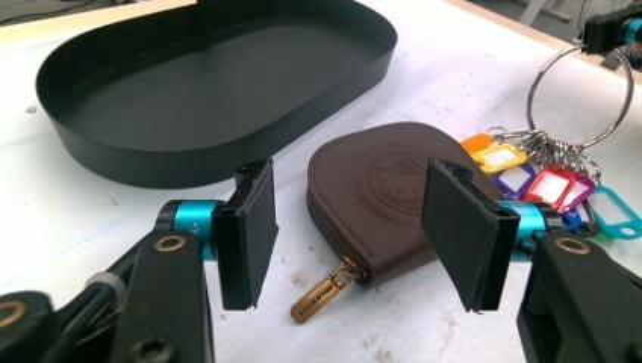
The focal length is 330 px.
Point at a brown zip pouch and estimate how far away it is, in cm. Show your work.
Position in the image: (368, 167)
Opposite edges: (340, 138), (404, 272)
Apparent span = √((404 - 340)² + (272 - 138)²) = 148 px
Actual span ≈ 8.5 cm
Depth = focal length · actual span / apparent span = 330 · 8.5 / 148 = 19.0 cm
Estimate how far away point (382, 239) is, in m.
0.157
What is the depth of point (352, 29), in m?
0.350
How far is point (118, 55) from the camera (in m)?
0.249
